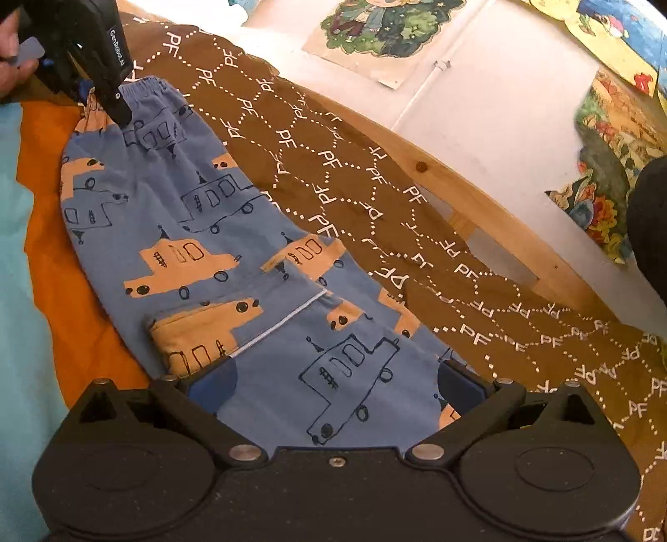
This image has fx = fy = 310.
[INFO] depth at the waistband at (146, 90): 215 mm
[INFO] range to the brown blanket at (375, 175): 455 mm
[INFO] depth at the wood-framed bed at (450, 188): 479 mm
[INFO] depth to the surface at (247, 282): 213 mm
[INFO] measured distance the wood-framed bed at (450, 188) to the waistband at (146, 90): 459 mm
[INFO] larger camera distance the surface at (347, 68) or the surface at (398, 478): the surface at (347, 68)
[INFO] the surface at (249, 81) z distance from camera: 374 mm
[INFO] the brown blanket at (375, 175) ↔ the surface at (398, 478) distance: 458 mm
